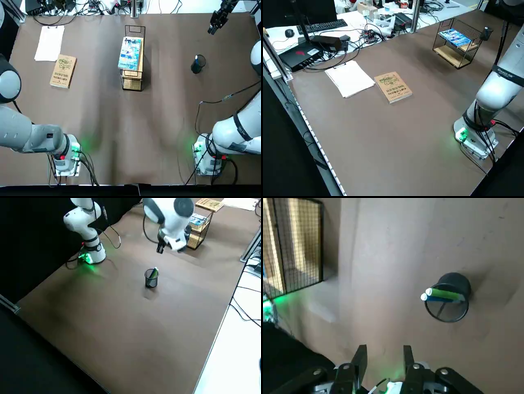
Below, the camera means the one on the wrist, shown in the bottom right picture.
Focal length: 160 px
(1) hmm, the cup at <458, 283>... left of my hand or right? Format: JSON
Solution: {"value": "right"}
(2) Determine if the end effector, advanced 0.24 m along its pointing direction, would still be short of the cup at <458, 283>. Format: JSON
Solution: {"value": false}
